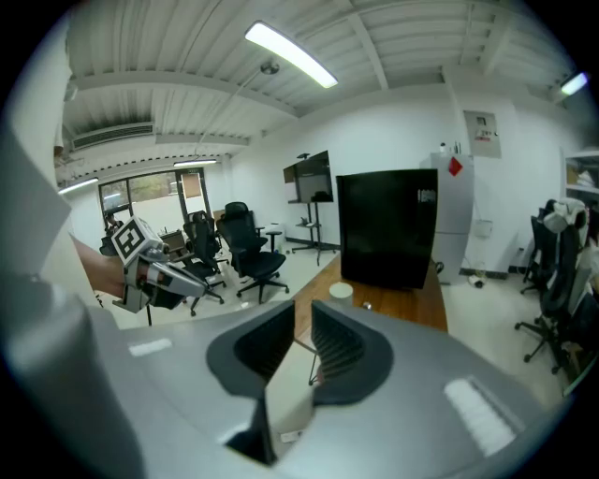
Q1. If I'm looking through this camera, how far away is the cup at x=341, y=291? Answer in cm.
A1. Looks like 45.6 cm.

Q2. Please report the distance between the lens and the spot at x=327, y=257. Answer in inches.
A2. Approximately 94.6 in.

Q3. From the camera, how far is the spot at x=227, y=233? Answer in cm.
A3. It's about 154.6 cm away.

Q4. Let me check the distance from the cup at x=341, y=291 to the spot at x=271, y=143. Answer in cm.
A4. About 347.3 cm.

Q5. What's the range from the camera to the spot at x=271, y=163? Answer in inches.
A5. Around 120.6 in.

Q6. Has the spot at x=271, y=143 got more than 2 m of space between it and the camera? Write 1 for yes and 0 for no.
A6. 1

